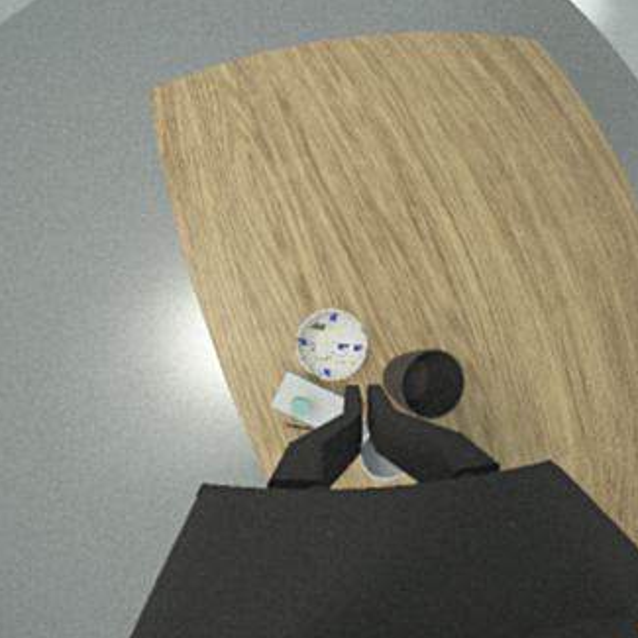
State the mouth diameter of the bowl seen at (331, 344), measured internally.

Around 9.5 cm

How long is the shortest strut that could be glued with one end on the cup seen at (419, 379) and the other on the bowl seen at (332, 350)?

Around 3.8 cm

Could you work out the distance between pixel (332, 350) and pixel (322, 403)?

Around 8.6 cm

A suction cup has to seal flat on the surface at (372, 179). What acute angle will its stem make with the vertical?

Around 0°

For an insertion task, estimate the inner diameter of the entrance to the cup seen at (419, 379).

Around 8.4 cm

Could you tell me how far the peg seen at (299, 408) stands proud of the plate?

Around 2.8 cm

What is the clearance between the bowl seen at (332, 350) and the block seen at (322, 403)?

Around 1.0 cm

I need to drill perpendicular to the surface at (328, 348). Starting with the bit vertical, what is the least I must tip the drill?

Around 2°

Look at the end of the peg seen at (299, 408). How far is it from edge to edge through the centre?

Around 2.4 cm

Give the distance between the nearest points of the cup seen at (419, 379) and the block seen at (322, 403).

Around 5.1 cm

